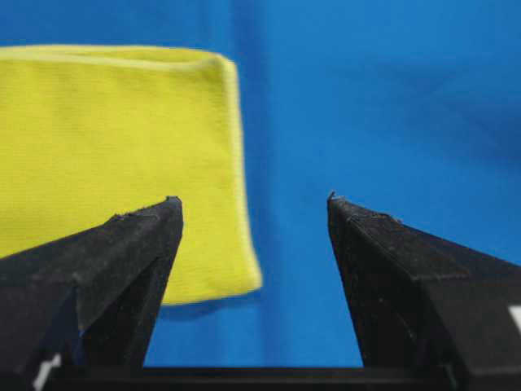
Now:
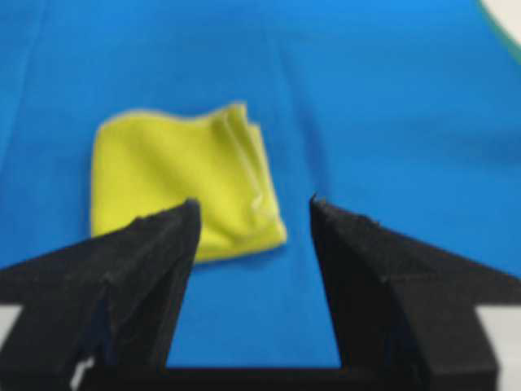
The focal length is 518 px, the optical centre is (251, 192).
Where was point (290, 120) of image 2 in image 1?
[230, 41]
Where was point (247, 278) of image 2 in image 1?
hidden
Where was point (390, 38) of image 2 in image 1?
out of view
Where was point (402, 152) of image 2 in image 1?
[397, 131]
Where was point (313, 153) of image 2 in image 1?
[260, 115]
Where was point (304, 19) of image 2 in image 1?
out of view
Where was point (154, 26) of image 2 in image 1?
out of view
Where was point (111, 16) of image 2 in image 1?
out of view
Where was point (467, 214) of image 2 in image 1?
hidden
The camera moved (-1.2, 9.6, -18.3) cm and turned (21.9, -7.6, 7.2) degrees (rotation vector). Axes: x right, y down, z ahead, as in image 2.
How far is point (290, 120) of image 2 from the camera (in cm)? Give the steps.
In image 1: (230, 41)
Lens distortion: small
Corrected for the turn = (230, 41) rotated by (-21.9, 7.6, -7.2) degrees = (293, 242)
Parallax in y = 242 − 120 = 122 px
Pixels from centre = 242 − 192 = 50 px
Depth = (focal length × move down − pixels from centre × move ahead) ÷ parallax = (518 × 9.6 − 50 × (-18.3)) ÷ 122 = (4972.8 − (-915)) ÷ 122 = 5887.8 ÷ 122 = 48.3 cm
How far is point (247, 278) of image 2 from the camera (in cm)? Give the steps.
In image 1: hidden, so can't triangulate
Depth by eye ≈ 38.5 cm
